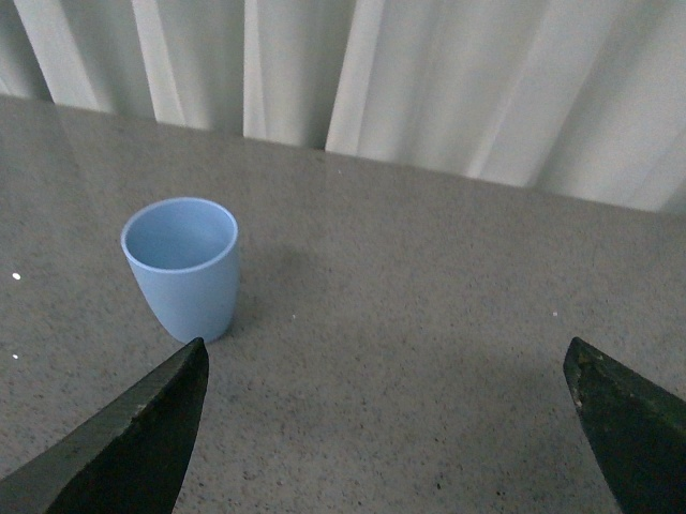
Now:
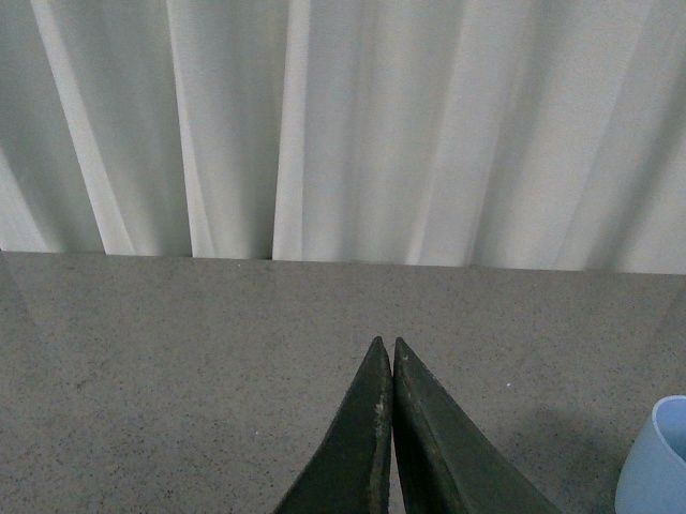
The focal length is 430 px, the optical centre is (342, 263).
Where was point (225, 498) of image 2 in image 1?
[259, 370]
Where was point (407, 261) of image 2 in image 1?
[468, 173]
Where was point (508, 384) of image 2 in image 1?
[555, 313]
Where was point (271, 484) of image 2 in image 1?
[304, 365]
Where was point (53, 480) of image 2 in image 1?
[101, 325]
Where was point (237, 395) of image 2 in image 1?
[278, 278]
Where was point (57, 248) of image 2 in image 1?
[108, 108]
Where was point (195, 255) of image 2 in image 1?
[246, 135]
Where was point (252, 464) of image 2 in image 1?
[287, 343]
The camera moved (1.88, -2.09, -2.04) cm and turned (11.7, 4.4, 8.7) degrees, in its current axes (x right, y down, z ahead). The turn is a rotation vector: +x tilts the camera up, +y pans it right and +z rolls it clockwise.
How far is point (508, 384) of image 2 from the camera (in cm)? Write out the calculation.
In image 1: (555, 313)
Lens distortion: small
With the camera's turn undone = (555, 313) rotated by (-11.7, -4.4, -8.7) degrees = (534, 370)
Shift in x = 534 − 508 = 26 px
Pixels from centre = 534 − 342 = 192 px
Depth = (focal length × move right − pixels from centre × move ahead) / shift = (430 × 1.88 − 192 × (-2.04)) / 26 = (808.4 − (-391.68)) / 26 = 1200.08 / 26 = 46.2 cm
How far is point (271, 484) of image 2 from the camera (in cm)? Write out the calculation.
In image 1: (304, 365)
Lens distortion: small
With the camera's turn undone = (304, 365) rotated by (-11.7, -4.4, -8.7) degrees = (291, 473)
Shift in x = 291 − 271 = 20 px
Pixels from centre = 291 − 342 = -51 px
Depth = (focal length × move right − pixels from centre × move ahead) / shift = (430 × 1.88 − (-51) × (-2.04)) / 20 = (808.4 − 104.04) / 20 = 704.36 / 20 = 35.2 cm
